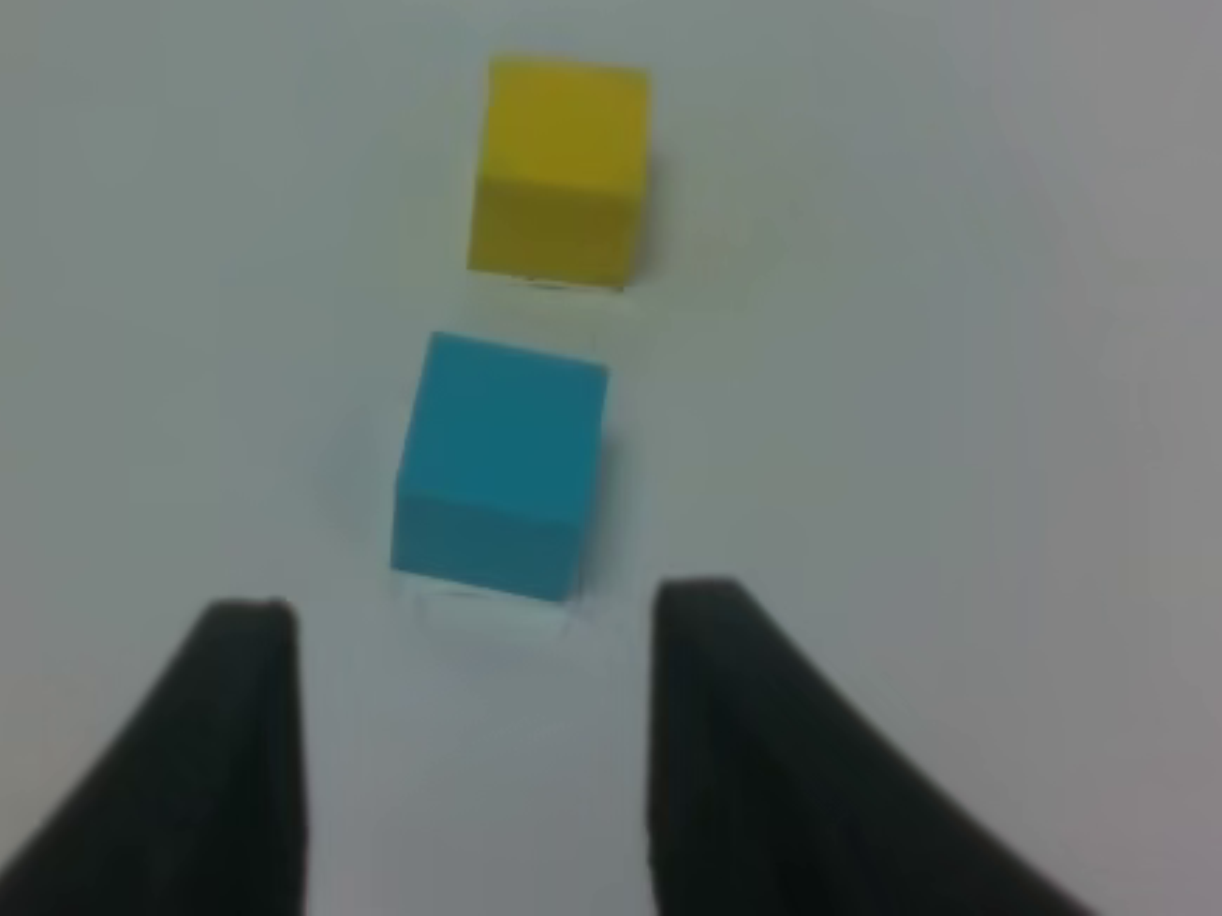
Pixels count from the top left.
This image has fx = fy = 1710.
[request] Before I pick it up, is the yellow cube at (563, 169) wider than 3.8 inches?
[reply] no
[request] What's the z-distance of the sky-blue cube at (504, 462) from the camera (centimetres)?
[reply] roughly 36.6 centimetres
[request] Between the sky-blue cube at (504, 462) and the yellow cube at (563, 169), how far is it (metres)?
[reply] roughly 0.082 metres
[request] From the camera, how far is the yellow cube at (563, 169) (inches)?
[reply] roughly 16.3 inches
